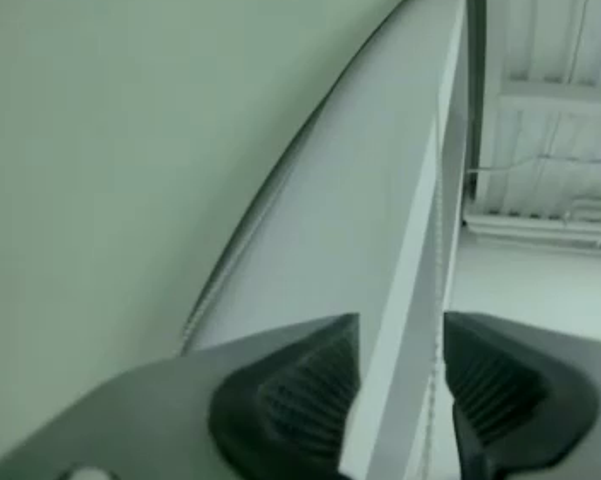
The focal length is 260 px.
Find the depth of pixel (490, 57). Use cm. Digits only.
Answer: 79.5
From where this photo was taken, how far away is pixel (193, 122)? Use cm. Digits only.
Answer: 17.9
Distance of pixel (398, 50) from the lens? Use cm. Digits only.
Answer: 34.6
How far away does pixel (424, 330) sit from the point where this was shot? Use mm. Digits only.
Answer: 817
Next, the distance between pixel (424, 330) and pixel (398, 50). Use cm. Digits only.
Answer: 85.0
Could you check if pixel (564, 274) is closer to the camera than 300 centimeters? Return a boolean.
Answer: True
